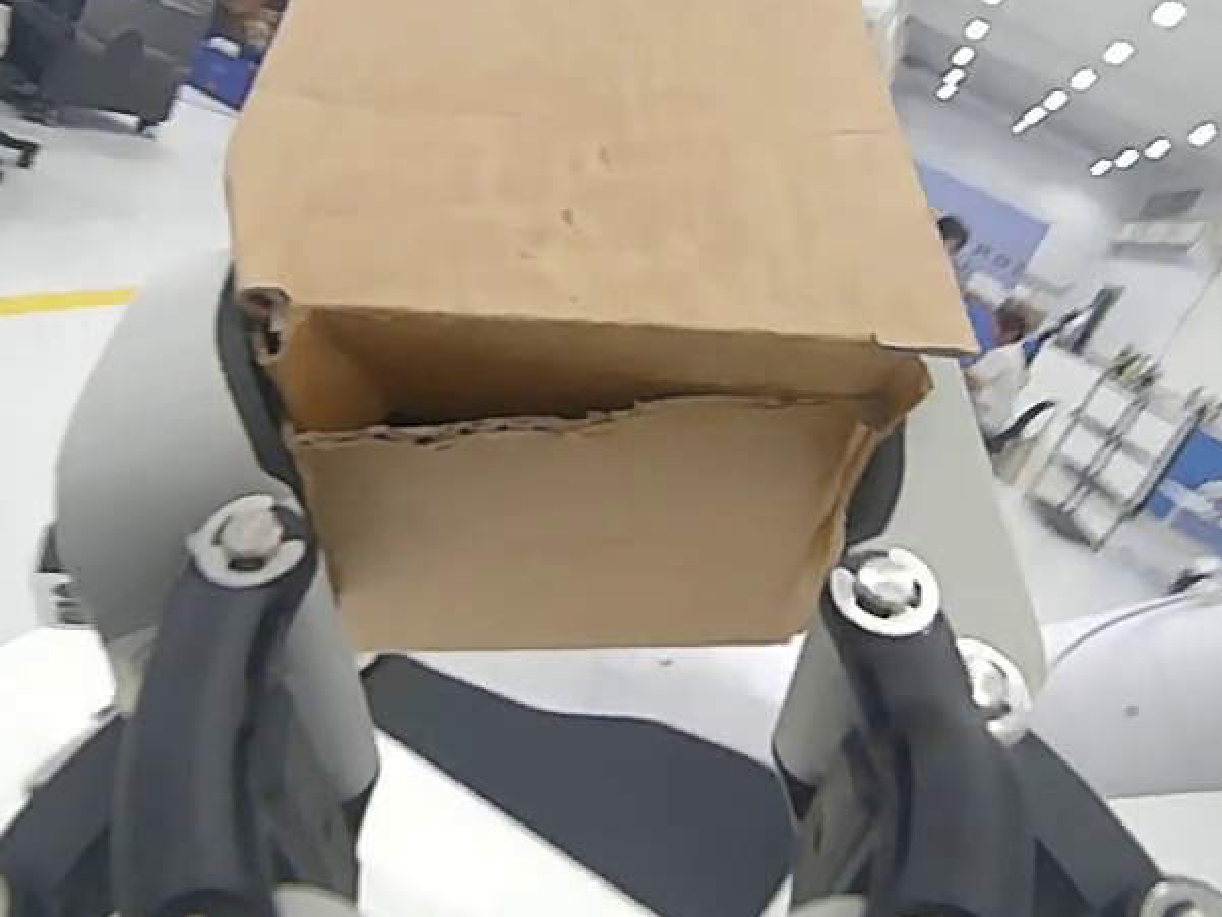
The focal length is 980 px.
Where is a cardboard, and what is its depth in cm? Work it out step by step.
Pixel: (588, 259)
Opposite edges: (243, 295), (952, 278)
Apparent size = √((952 − 243)² + (295 − 278)²) = 709 px
Physical size ≈ 7.6 cm
Depth = focal length × physical size / apparent size = 980 × 7.6 / 709 = 10.5 cm
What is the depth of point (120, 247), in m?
3.472
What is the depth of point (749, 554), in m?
0.125
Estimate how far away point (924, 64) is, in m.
8.495
